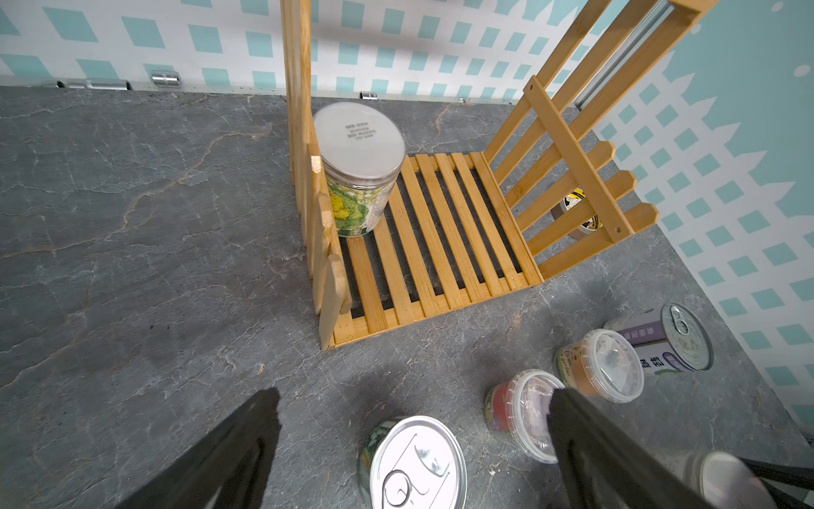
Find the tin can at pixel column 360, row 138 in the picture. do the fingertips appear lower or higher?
Lower.

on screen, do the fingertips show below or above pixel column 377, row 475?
Above.

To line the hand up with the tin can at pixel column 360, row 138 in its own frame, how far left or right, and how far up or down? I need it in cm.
Left by 4.5 centimeters; up by 5.4 centimeters.

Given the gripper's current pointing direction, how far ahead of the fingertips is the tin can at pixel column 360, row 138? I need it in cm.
~20.3 centimeters.

